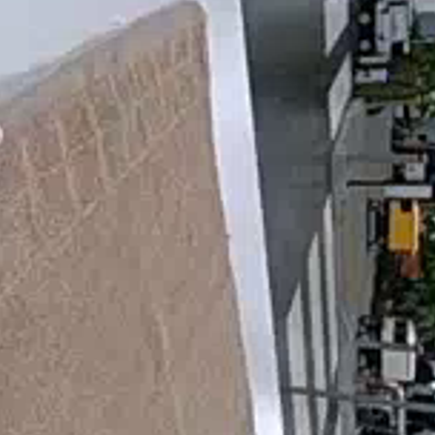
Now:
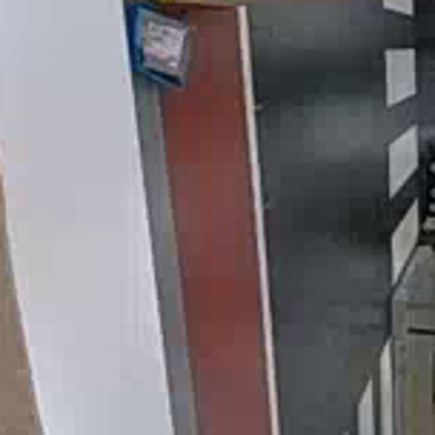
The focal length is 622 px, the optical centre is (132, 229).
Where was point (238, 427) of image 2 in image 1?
hidden
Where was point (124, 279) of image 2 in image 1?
[240, 176]
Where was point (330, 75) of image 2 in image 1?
out of view
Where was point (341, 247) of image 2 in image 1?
[287, 108]
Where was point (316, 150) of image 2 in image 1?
[262, 10]
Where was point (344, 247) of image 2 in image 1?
[290, 108]
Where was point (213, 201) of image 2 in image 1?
hidden
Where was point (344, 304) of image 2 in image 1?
[292, 165]
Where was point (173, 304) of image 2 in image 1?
hidden
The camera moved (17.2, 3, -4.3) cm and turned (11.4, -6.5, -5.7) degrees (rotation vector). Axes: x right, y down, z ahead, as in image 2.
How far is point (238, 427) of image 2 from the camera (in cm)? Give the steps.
In image 1: hidden, so can't triangulate
Estimated depth ≈ 310.5 cm
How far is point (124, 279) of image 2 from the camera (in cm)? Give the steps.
In image 1: (240, 176)
Lens distortion: small
Without the rotation = (240, 176) rotated by (-11.4, 6.5, 5.7) degrees = (314, 315)
Parallax in x = 314 − 124 = 190 px
Pixels from centre = 314 − 132 = 182 px
Depth = (focal length × move right − pixels from centre × move ahead) ÷ parallax = (622 × 17.2 − 182 × (-4.3)) ÷ 190 = (10698.4 − (-782.6)) ÷ 190 = 11481 ÷ 190 = 60.4 cm
